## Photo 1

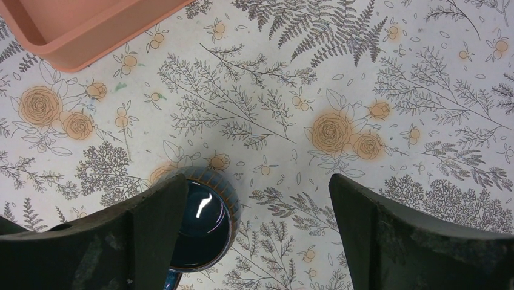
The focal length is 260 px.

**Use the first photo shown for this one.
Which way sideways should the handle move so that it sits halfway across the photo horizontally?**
right

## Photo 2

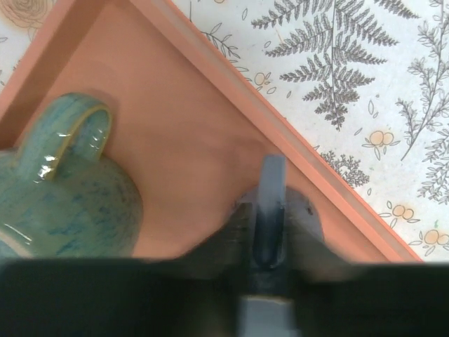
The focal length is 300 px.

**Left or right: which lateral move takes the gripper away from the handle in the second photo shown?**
right

